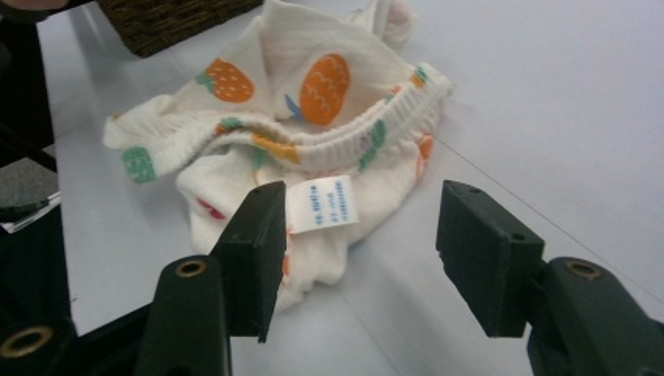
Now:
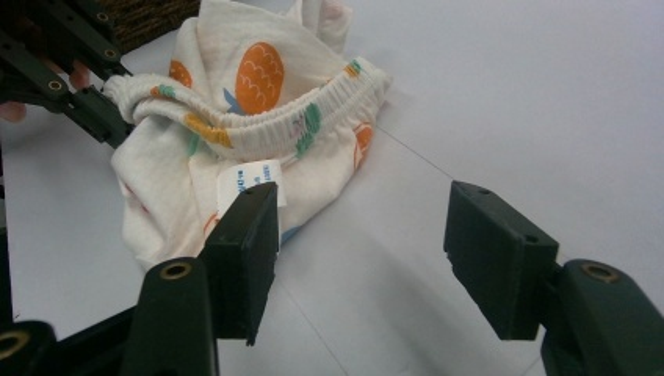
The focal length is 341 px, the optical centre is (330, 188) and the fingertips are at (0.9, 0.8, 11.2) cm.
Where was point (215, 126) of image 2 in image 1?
[284, 144]
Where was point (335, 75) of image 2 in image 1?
[401, 85]
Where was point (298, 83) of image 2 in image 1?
[362, 92]
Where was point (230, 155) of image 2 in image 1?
[296, 169]
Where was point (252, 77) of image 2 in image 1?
[320, 89]
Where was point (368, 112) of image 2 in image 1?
[430, 123]
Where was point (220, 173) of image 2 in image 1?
[290, 187]
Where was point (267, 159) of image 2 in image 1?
[334, 173]
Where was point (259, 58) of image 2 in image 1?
[328, 70]
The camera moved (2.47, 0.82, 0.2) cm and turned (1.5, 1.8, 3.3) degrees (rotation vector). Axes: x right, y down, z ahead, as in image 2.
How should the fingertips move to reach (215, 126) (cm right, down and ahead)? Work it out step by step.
In image 1: (284, 144)
Lens distortion: small
Corrected for the turn = (284, 144) rotated by (-1.5, -1.8, -3.3) degrees = (271, 156)
Parallax in x = 271 - 215 = 56 px
Pixels from centre = 271 - 330 = -59 px
Depth = (focal length × move right - pixels from centre × move ahead) / parallax = (341 × 2.47 - (-59) × 0.2) / 56 = (842.27 - (-11.8)) / 56 = 854.07 / 56 = 15.3 cm
Right of the camera = (x - centre x) × depth / focal length = (215 - 330) × 15.3 / 341 = -5.2 cm
Down from the camera = (y - centre y) × depth / focal length = (126 - 188) × 15.3 / 341 = -2.8 cm
From the fingertips = (right, down, depth) - fingertips = (-5.2, -2.8, 15.3) - (0.9, 0.8, 11.2) = (-6.1, -3.6, 4.1) cm
Is that point where the fingertips would close? no
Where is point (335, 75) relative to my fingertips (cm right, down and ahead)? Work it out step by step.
In image 1: (401, 85)
Lens distortion: small
Corrected for the turn = (401, 85) rotated by (-1.5, -1.8, -3.3) degrees = (384, 92)
Parallax in x = 384 - 335 = 49 px
Pixels from centre = 384 - 330 = 54 px
Depth = (focal length × move right - pixels from centre × move ahead) / parallax = (341 × 2.47 - 54 × 0.2) / 49 = (842.27 - 10.8) / 49 = 831.47 / 49 = 17.0 cm
Right of the camera = (x - centre x) × depth / focal length = (335 - 330) × 17.0 / 341 = 0.2 cm
Down from the camera = (y - centre y) × depth / focal length = (75 - 188) × 17.0 / 341 = -5.6 cm
From the fingertips = (right, down, depth) - fingertips = (0.2, -5.6, 17.0) - (0.9, 0.8, 11.2) = (-0.7, -6.4, 5.8) cm
Is that point where the fingertips would close? no
